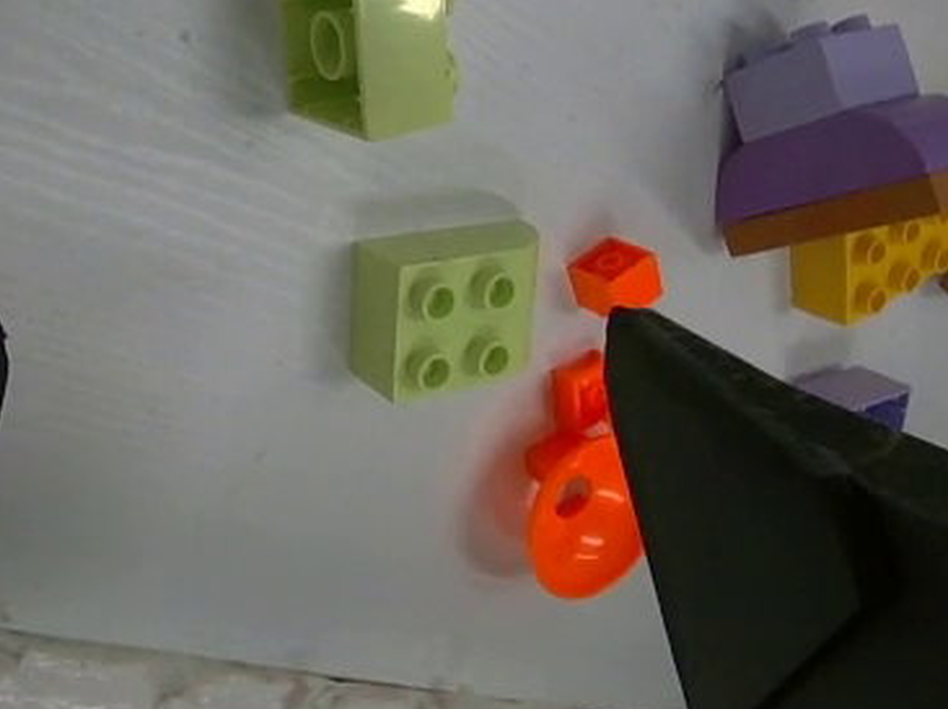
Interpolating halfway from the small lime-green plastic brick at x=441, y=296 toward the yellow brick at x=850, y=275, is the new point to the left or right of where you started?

right

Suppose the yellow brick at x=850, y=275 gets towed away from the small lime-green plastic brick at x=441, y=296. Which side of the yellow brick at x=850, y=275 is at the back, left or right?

left

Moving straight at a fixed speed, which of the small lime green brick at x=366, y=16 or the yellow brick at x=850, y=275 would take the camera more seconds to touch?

the yellow brick

